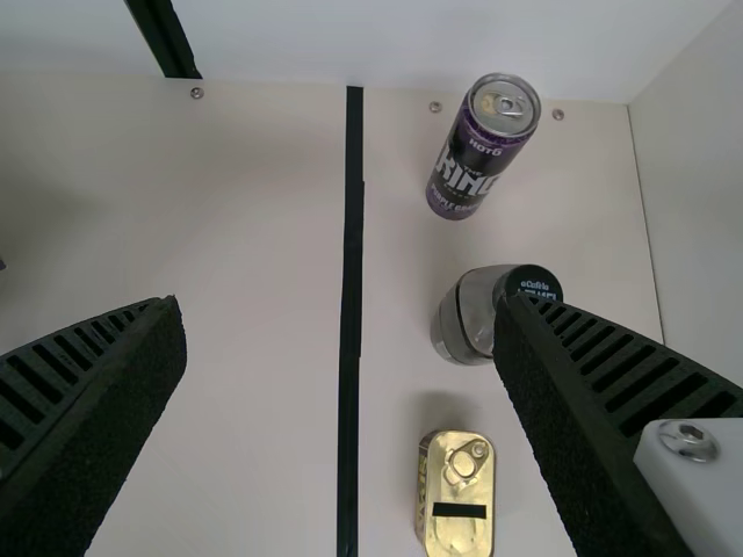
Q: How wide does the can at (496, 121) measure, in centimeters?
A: It's about 5.1 cm across.
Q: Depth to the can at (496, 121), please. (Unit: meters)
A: It's roughly 0.325 m from the lens.
